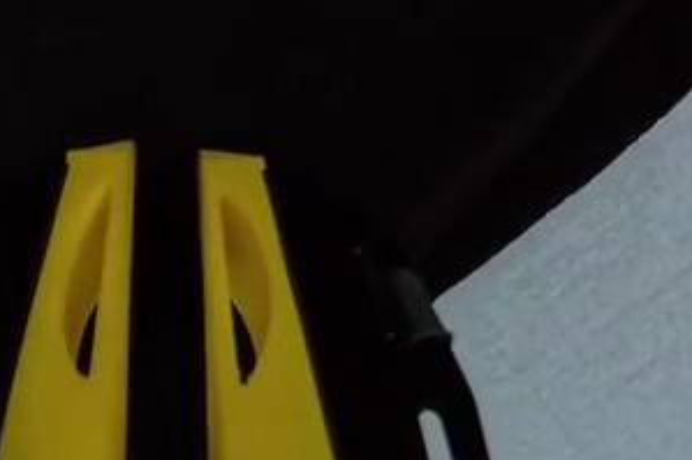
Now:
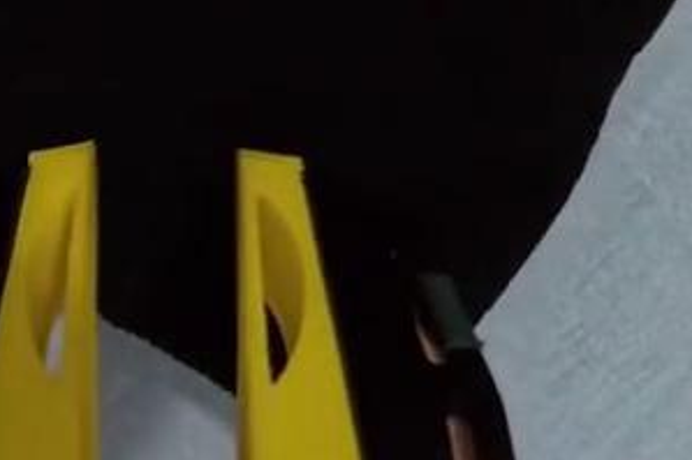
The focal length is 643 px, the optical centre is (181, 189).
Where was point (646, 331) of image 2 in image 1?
out of view
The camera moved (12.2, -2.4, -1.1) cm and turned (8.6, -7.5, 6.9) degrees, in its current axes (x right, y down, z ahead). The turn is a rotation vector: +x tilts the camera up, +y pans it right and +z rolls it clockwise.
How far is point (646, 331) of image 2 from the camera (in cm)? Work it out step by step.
Same point in image 1: out of view, so can't triangulate
Depth: about 18.7 cm
